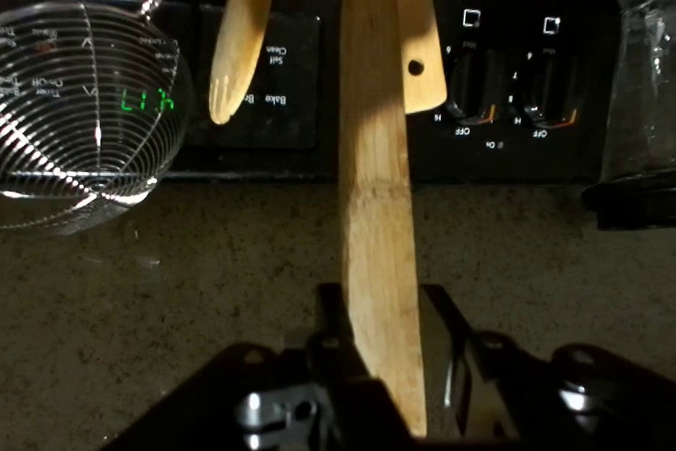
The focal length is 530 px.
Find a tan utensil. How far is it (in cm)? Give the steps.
Pixel: (375, 195)
Endpoints: (341, 221), (412, 216)
Span in the image = √((412 - 341)² + (221 - 216)²) = 71 px
Actual span ≈ 2.3 cm
Depth = focal length × actual span / span in the image = 530 × 2.3 / 71 = 17.2 cm
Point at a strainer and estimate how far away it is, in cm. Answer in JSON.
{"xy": [45, 117], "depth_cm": 33.9}
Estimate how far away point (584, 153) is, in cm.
45.3
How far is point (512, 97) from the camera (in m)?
0.420
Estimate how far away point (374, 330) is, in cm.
16.6
